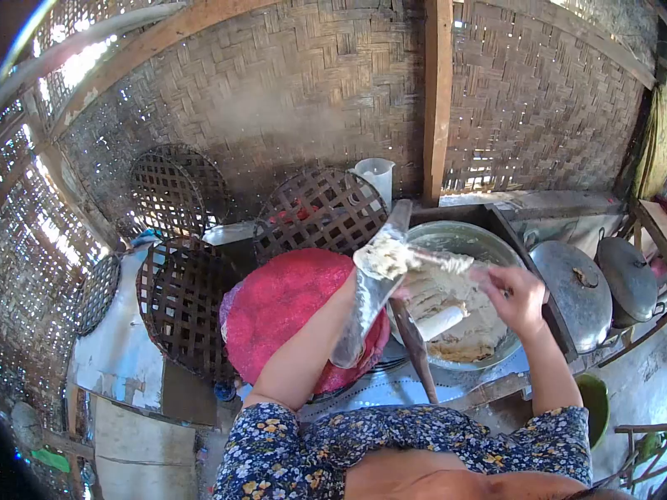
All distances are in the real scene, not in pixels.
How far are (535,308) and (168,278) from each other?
0.769 metres

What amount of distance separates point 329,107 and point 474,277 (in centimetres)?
55.4

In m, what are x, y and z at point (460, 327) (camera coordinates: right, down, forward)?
(0.330, 0.206, 0.590)

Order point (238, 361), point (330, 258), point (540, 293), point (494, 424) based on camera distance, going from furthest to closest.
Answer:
1. point (494, 424)
2. point (330, 258)
3. point (238, 361)
4. point (540, 293)

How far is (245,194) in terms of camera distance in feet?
2.822

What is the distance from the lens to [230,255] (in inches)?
31.72

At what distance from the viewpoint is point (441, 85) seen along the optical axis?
1.595 feet

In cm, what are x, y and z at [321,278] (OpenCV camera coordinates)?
(-2.7, 6.5, 57.5)

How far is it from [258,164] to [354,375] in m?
0.656

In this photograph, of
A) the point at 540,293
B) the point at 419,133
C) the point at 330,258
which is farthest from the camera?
the point at 419,133

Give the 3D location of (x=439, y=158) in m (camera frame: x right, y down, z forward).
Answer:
(0.301, -0.265, 0.656)

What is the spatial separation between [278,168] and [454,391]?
32.37 inches

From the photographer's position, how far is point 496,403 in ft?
3.181

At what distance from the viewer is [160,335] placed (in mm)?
455

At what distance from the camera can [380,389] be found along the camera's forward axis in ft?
1.892

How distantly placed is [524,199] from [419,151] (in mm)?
517

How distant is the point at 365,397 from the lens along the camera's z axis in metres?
0.571

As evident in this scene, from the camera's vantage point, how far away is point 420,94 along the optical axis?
59.0cm

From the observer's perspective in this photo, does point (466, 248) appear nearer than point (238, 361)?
No

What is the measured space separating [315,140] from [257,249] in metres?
0.362

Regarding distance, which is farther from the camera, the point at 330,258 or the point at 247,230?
the point at 247,230

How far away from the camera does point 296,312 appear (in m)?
0.529

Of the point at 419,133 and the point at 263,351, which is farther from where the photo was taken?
the point at 419,133
